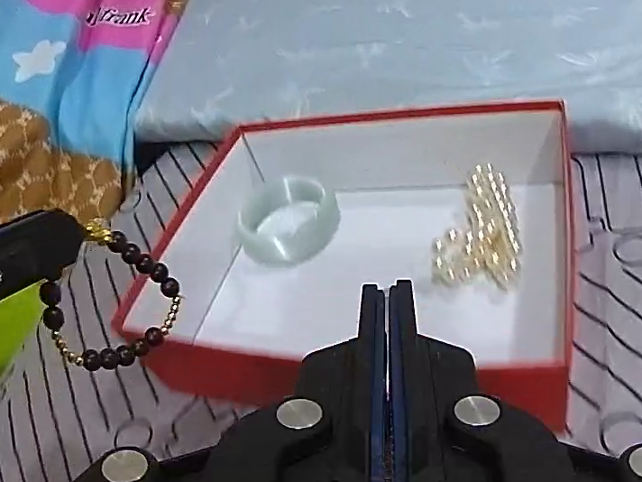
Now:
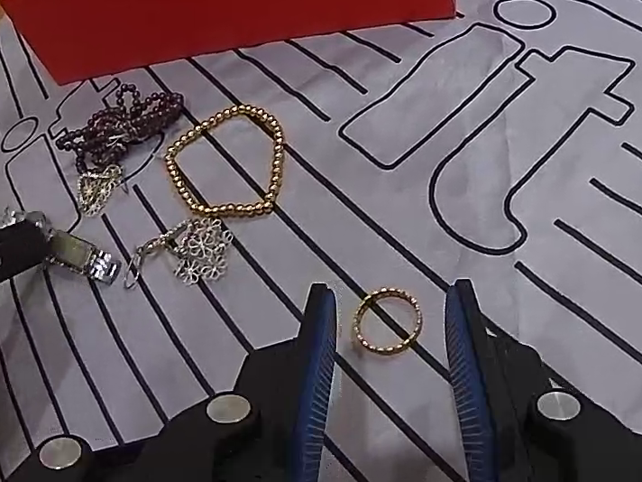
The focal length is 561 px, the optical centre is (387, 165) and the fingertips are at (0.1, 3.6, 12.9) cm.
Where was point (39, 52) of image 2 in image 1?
[152, 369]
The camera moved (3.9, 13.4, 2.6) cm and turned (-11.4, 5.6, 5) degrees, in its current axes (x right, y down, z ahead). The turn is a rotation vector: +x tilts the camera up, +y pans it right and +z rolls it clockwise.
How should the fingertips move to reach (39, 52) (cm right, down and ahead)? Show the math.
In image 1: (152, 369)
Lens distortion: too large to triangulate
Estimated depth ~ 26.1 cm
Right of the camera ~ -19.2 cm
Down from the camera ~ -6.2 cm
Offset = (right, down, depth) - fingertips = (-19.2, -6.2, 26.1) - (0.1, 3.6, 12.9) = (-19.3, -9.8, 13.2) cm
If I closed now, would that point be between the fingertips? no
